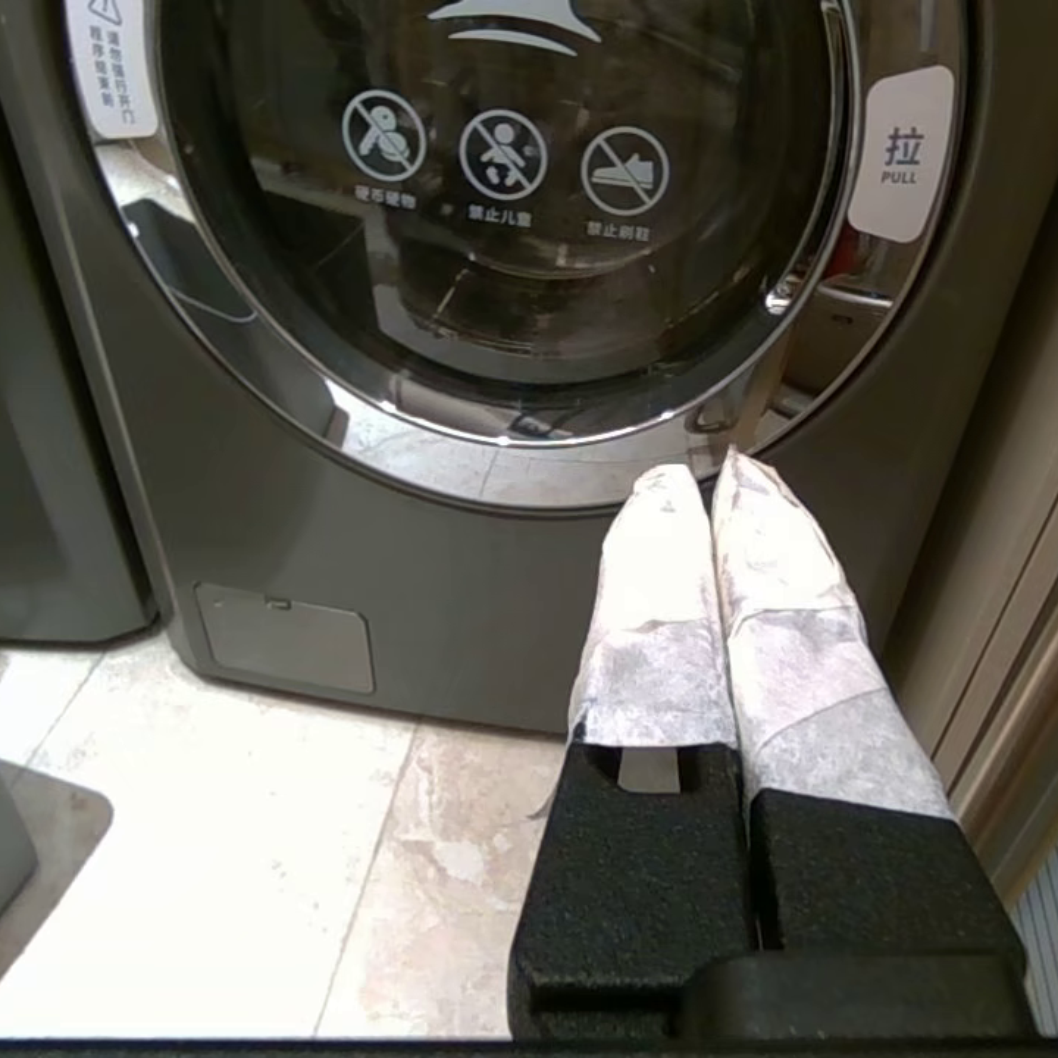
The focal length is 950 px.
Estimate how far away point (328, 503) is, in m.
0.764
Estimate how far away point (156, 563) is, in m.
0.855
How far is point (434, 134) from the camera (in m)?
0.585
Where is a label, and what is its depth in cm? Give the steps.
Pixel: (908, 100)
Edges: (862, 144), (944, 158)
Size in the image = √((944 - 862)² + (158 - 144)²) = 83 px
True size ≈ 5.2 cm
Depth = focal length × true size / size in the image = 950 × 5.2 / 83 = 59.5 cm
